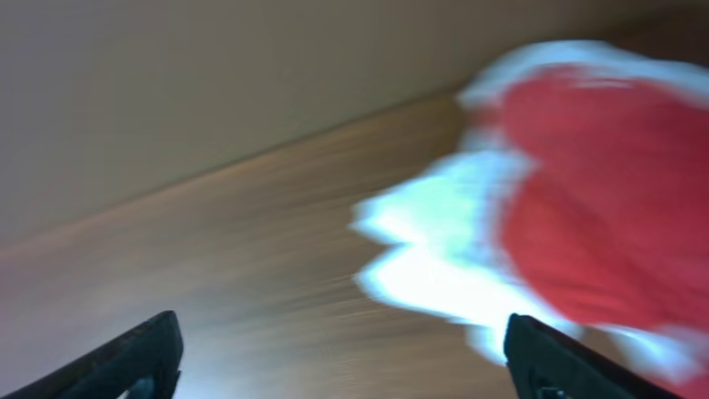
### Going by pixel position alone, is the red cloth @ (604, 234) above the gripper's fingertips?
yes

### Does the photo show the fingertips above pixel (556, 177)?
no

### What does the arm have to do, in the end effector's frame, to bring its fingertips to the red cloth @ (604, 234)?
right 21.1 cm / down 8.0 cm / forward 18.9 cm

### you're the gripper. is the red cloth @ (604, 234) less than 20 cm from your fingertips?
no

